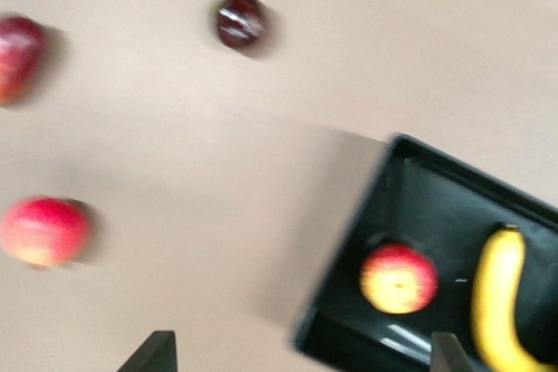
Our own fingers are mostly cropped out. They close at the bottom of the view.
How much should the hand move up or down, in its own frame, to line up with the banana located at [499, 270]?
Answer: down: 53 millimetres
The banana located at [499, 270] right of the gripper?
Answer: yep
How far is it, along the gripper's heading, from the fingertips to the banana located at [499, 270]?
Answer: 311 millimetres
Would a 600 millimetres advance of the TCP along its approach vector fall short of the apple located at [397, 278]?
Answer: nope
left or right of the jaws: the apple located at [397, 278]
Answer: right
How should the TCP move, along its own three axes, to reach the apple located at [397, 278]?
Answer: right: 80 millimetres / down: 55 millimetres / forward: 286 millimetres
